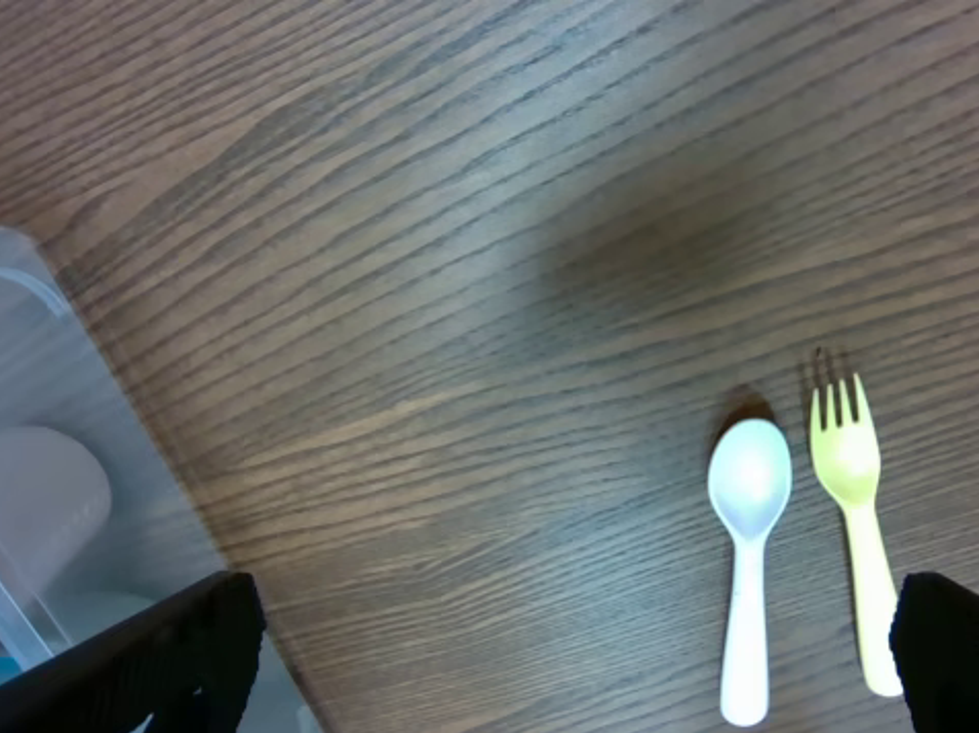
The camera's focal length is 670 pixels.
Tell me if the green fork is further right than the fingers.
Yes.
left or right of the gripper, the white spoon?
Right.
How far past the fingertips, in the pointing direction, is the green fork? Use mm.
Approximately 151 millimetres.
